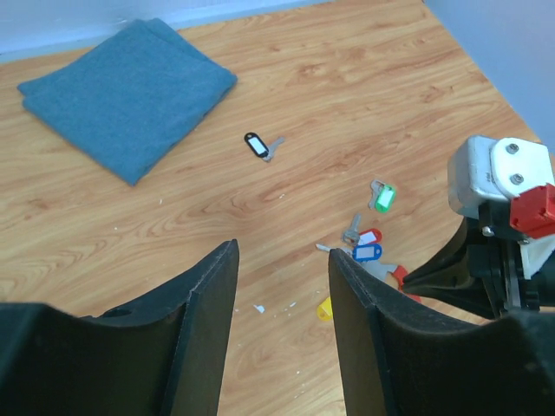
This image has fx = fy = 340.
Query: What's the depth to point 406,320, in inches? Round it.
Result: 3 inches.
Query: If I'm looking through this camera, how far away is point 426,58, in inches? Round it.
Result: 27 inches.
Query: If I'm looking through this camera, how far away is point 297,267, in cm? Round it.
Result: 45 centimeters.
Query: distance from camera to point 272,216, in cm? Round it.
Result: 47 centimeters.
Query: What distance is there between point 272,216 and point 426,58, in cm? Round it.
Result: 48 centimeters.
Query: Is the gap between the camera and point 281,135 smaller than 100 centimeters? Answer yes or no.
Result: Yes.
